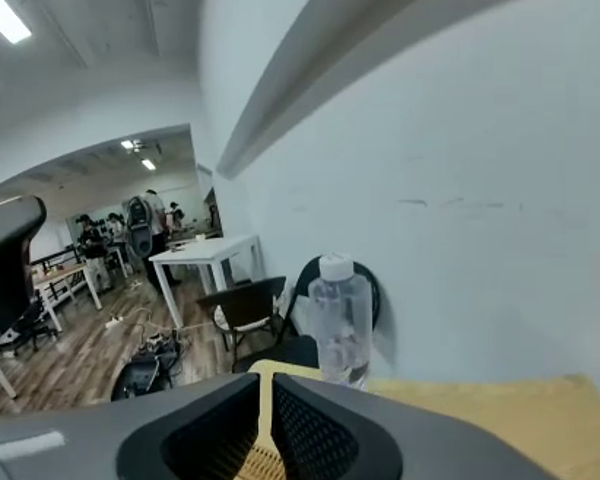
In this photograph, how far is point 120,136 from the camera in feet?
6.189

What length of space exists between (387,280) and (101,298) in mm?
4174

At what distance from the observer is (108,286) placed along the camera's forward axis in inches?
127.04

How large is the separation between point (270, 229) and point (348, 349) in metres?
1.333

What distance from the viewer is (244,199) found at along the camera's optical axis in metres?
2.002

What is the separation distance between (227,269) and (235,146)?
6.074ft

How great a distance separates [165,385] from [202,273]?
1342mm

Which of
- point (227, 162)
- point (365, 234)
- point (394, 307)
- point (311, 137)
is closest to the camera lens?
point (394, 307)

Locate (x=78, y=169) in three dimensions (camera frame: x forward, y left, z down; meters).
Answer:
(3.383, 4.794, -1.752)

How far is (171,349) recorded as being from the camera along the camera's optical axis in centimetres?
132.7

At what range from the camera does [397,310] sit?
0.601m

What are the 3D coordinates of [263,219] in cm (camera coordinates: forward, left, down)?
(160.2, 26.5, -15.3)

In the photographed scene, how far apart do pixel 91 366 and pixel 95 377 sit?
198 millimetres

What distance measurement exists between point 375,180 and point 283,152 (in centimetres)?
60.3

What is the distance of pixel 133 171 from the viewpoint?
403.6 centimetres

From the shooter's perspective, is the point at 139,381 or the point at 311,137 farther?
the point at 139,381

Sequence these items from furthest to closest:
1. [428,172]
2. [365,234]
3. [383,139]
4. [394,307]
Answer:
[365,234], [394,307], [383,139], [428,172]

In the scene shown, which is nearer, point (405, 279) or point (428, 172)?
point (428, 172)

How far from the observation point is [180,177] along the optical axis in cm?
448.9

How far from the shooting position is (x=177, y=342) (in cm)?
150.0

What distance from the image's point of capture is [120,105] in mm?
1830

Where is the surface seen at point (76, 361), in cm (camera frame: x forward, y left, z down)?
(120.5, 202.5, 106.9)

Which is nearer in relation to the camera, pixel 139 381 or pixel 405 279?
pixel 405 279
